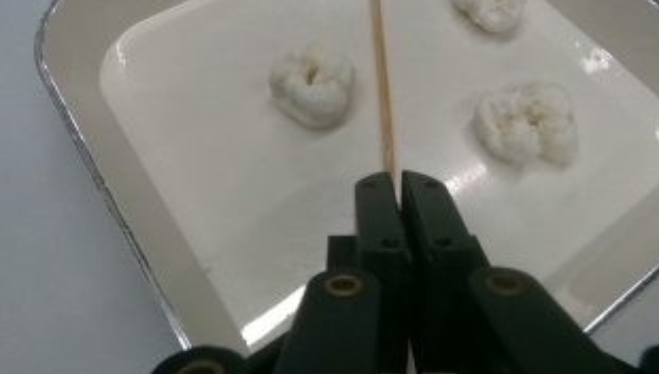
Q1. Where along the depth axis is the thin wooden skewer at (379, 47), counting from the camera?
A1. Maybe 5.5 inches.

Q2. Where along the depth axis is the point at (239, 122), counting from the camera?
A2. Maybe 5.1 inches.

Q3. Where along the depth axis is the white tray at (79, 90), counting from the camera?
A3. Maybe 4.9 inches.

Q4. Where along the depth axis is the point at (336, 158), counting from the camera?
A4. Maybe 4.9 inches.

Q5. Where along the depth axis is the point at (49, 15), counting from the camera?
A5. Maybe 4.9 inches.

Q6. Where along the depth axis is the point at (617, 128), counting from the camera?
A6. Maybe 5.0 inches.

